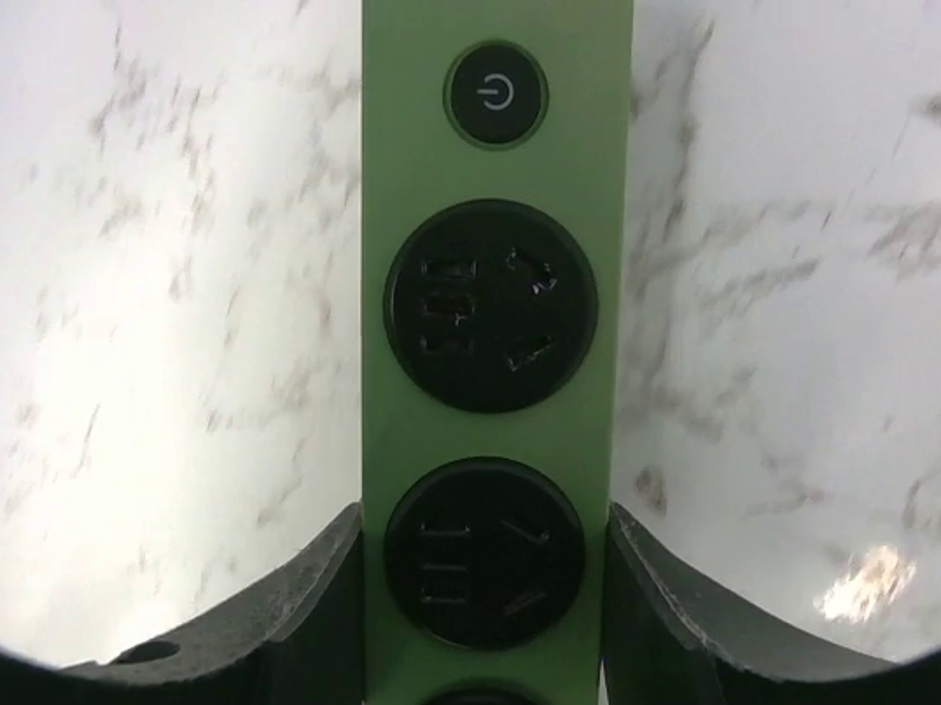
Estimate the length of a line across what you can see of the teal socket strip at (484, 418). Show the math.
Real span ≈ 4.5 cm
Edge pixels: (363, 417), (611, 421)
Apparent span = √((611 − 363)² + (421 − 417)²) = 248 px
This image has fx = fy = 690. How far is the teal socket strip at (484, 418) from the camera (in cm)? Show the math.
Distance from the camera = focal length × real span / apparent span = 690 × 4.5 / 248 = 12.5 cm
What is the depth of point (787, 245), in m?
0.138
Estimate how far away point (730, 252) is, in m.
0.141
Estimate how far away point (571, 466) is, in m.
0.123
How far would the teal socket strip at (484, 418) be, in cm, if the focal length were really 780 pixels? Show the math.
Distance from the camera = focal length × real span / apparent span = 780 × 4.5 / 248 = 14.2 cm
